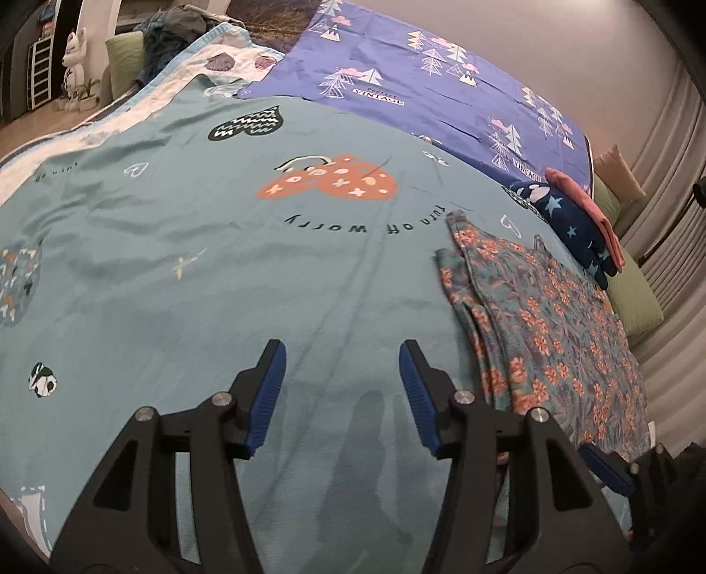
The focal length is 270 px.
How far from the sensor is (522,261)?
0.775 feet

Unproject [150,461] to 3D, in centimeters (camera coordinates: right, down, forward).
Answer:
(-4.8, 4.6, 4.4)

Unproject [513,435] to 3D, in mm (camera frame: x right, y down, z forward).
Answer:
(52, 47, 60)

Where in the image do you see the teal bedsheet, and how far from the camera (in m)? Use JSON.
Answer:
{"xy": [198, 274], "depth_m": 0.180}

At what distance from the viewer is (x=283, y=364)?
0.361ft

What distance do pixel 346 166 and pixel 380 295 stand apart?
0.699 ft

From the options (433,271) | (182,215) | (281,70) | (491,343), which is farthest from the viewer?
(281,70)

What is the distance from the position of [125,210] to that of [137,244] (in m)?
0.09

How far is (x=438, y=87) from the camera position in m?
0.80

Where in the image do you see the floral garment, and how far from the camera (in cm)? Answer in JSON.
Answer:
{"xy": [551, 318], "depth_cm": 19.3}

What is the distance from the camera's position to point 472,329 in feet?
0.52

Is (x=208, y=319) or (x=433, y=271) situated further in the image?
(x=433, y=271)

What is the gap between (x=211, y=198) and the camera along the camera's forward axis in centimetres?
27.5

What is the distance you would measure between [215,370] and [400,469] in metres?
0.10

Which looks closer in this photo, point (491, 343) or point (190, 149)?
point (491, 343)

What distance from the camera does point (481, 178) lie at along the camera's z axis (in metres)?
0.43

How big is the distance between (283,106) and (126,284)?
49.2 centimetres

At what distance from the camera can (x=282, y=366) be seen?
10.7cm

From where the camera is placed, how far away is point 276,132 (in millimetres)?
417
